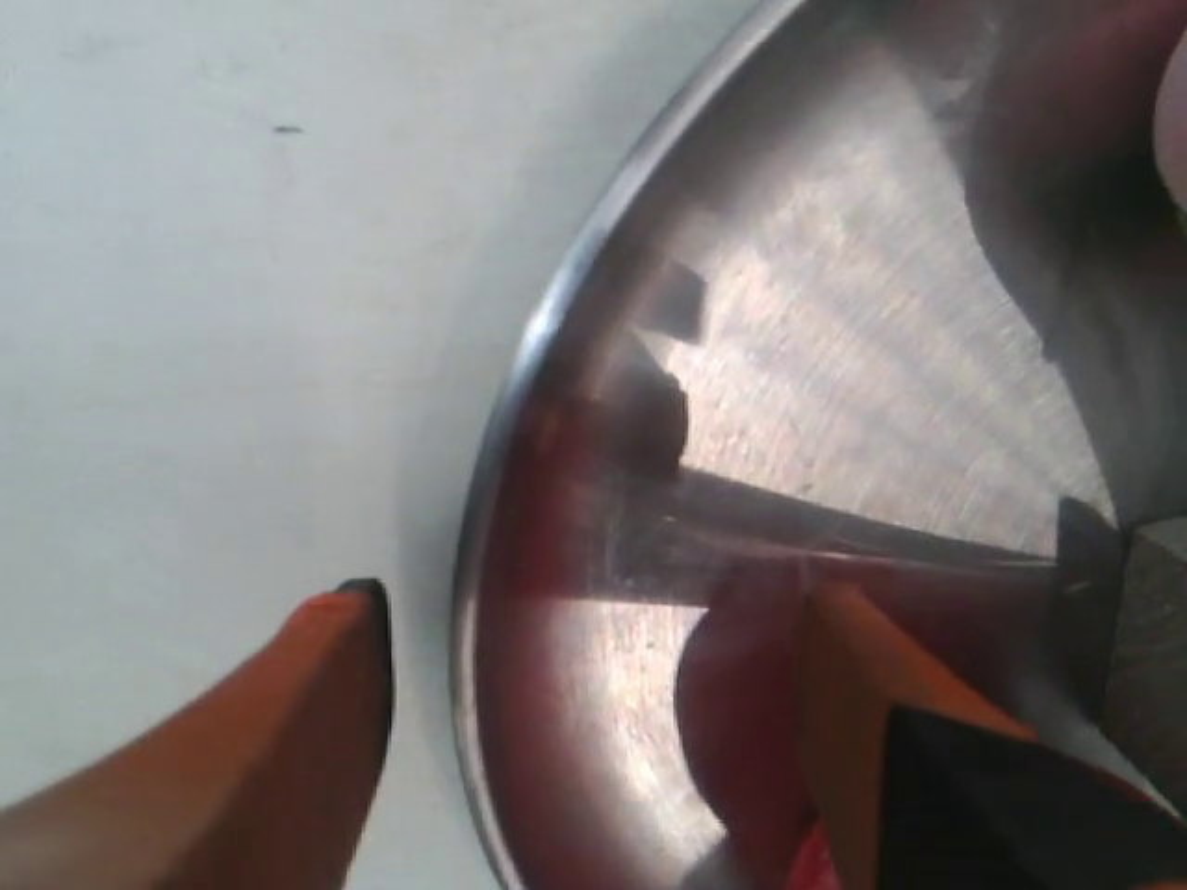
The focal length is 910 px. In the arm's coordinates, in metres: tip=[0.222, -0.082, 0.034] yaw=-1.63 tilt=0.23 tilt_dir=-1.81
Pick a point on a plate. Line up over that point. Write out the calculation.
Plate: at (855, 334)
Going straight down, the gripper lands at: (548, 501)
Error right in the picture ~ 0.057 m
Error up in the picture ~ 0.024 m
Picture right, in the arm's axes = (cos(yaw), sin(yaw)) = (cos(-1.63), sin(-1.63)) = (-0.059, -0.998)
Picture up, in the arm's axes = (-sin(yaw), cos(yaw)) = (0.998, -0.059)
Move = error right * picture right + error up * picture up = 0.057 * (-0.059, -0.998) + 0.024 * (0.998, -0.059) = (0.021, -0.058) m
Goal = tip + move = (0.222, -0.082) + (0.021, -0.058) = (0.243, -0.140) m
Length of the move = sqrt(0.021**2 + (-0.058)**2) = 0.062 m
Lined up before moving (within 0.02 m)? 0.062 >= 0.02, so no
